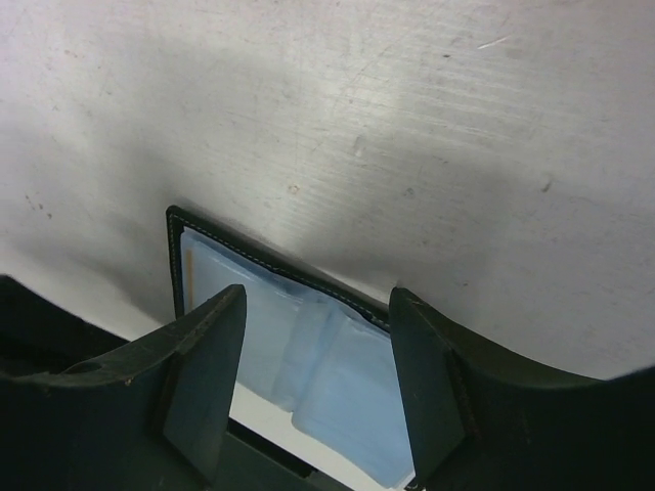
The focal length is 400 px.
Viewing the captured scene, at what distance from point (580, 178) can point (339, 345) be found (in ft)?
0.345

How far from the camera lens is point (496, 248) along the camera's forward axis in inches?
4.78

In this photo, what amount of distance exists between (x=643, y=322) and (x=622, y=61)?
72mm

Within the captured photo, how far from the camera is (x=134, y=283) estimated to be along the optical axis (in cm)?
23.9

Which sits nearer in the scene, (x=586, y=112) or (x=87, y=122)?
(x=586, y=112)

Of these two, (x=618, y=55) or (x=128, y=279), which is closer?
(x=618, y=55)

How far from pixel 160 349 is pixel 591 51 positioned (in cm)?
11.4

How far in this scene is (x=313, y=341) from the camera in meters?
0.172

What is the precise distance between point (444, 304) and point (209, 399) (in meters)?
0.083

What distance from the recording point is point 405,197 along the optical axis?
127 millimetres

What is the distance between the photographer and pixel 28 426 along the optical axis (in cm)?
4.4

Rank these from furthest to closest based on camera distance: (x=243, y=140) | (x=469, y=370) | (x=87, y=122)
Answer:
1. (x=87, y=122)
2. (x=243, y=140)
3. (x=469, y=370)

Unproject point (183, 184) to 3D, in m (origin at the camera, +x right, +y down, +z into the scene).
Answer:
(-0.061, -0.026, 0.172)

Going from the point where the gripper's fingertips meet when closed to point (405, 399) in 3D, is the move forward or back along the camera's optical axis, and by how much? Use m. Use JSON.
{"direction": "back", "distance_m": 0.025}

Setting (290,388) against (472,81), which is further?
(290,388)

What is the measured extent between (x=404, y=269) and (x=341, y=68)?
0.069 meters

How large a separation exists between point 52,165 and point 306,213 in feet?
0.512

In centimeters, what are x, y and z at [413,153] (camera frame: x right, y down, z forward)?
(2.6, -2.7, 11.9)

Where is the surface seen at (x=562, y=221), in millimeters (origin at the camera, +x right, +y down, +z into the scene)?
(64, -6, 109)

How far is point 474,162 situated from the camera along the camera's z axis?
112 mm

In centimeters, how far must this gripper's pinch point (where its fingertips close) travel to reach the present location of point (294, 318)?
2.7

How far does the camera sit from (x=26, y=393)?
0.139 ft

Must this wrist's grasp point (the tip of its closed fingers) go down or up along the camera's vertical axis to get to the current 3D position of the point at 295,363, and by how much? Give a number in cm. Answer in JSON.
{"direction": "down", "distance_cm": 3.6}

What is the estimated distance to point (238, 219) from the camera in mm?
168

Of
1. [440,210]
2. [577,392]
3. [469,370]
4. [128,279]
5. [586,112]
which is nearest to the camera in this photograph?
[577,392]

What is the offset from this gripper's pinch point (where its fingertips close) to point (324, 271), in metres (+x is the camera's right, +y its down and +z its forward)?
(0.003, -0.008, 0.011)

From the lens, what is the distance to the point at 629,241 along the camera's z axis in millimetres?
103
